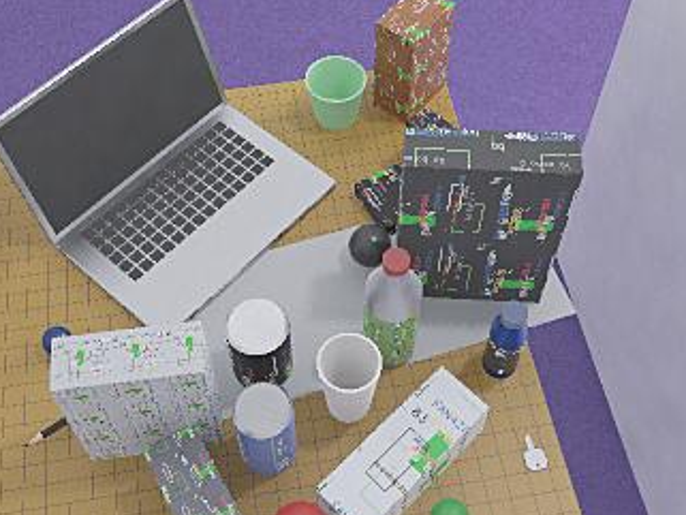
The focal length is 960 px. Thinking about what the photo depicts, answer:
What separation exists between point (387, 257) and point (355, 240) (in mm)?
204

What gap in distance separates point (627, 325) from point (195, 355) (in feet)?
3.098

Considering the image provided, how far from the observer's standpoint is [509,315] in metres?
1.083

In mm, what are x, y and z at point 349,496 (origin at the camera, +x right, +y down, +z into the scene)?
(6, 254, 1037)

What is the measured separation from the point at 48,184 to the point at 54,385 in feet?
1.169

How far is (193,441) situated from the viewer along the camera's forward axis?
3.450ft

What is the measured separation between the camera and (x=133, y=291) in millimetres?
1234

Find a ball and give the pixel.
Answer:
(368, 244)

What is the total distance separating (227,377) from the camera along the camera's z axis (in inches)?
46.66

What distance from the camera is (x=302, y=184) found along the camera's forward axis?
132.4 cm

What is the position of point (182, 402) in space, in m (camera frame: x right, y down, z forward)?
(-0.171, 0.154, 1.026)

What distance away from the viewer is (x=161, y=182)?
1.325 m

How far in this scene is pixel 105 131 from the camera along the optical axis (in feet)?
4.128

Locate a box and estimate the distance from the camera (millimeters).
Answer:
(411, 52), 1269 millimeters

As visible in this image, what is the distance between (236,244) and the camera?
1272mm
